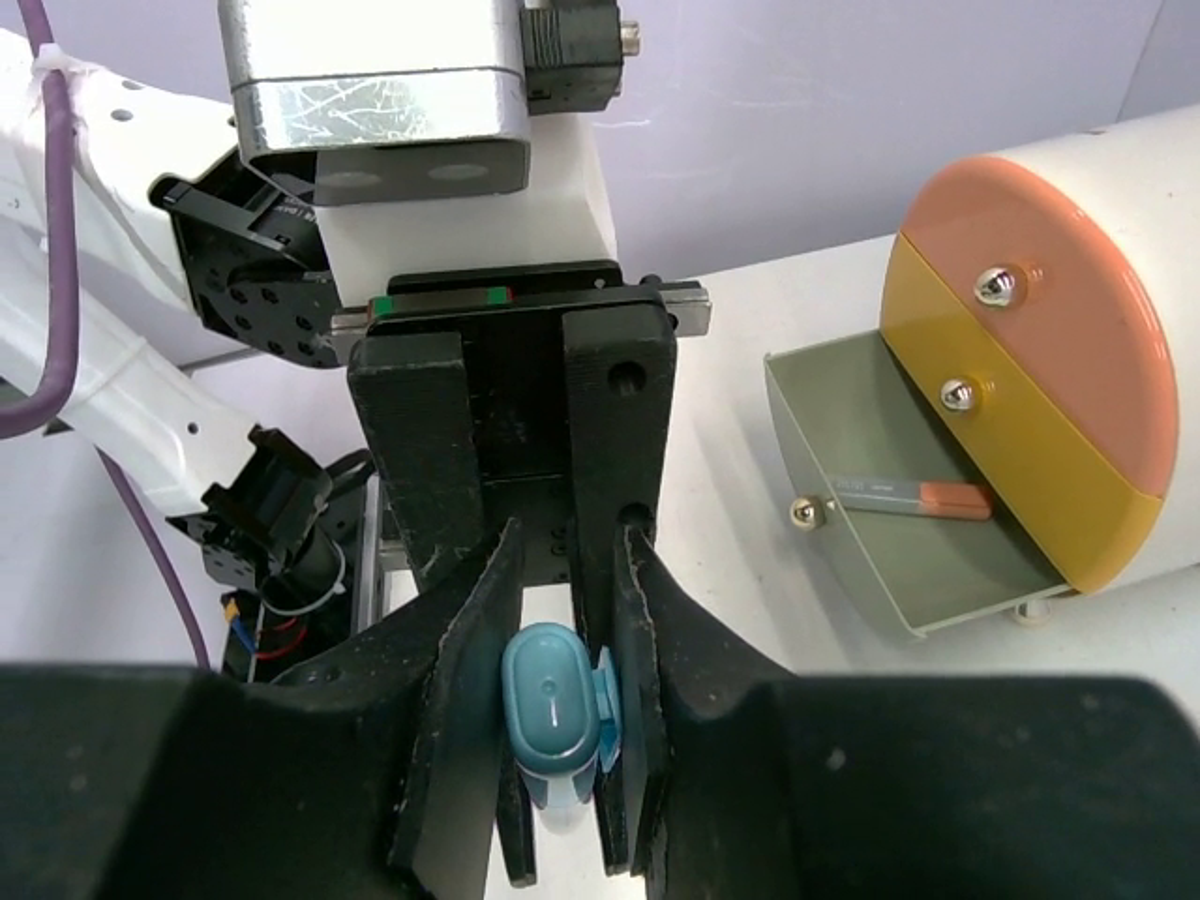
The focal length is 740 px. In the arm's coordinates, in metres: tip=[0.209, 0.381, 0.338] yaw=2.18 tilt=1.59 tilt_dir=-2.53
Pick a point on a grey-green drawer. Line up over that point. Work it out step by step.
Grey-green drawer: pixel (846, 411)
Spot straight below the gripper: (581, 579)
Gap right in the picture ≈ 0.136 m
Gap up in the picture ≈ 0.279 m
Picture right, in the arm's axes = (cos(yaw), sin(yaw)) = (cos(2.18), sin(2.18)) = (-0.572, 0.820)
Picture up, in the arm's axes = (-sin(yaw), cos(yaw)) = (-0.820, -0.572)
Move = gap right · picture right + gap up · picture up = 0.136 · (-0.572, 0.820) + 0.279 · (-0.820, -0.572) = (-0.307, -0.048) m
Target = tip + move = (0.209, 0.381) + (-0.307, -0.048) = (-0.098, 0.333) m
Distance to move = √((-0.307)² + (-0.048)²) = 0.311 m
Lined up before moving (within 0.02 m)? 0.311 ≥ 0.02, so no
